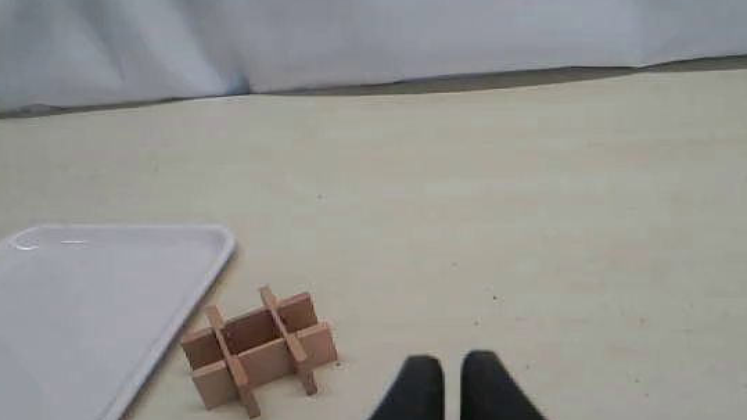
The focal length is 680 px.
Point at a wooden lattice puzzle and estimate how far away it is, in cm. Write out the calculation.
Location: (277, 340)
Edge pixels: (191, 375), (329, 327)
Span in the image = sqrt((329 - 191)^2 + (375 - 327)^2) = 146 px
Actual span ≈ 7.5 cm
Distance = focal length * actual span / span in the image = 680 * 7.5 / 146 = 34.9 cm
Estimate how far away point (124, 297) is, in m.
0.457
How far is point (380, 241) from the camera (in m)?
0.475
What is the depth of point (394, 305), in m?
0.414
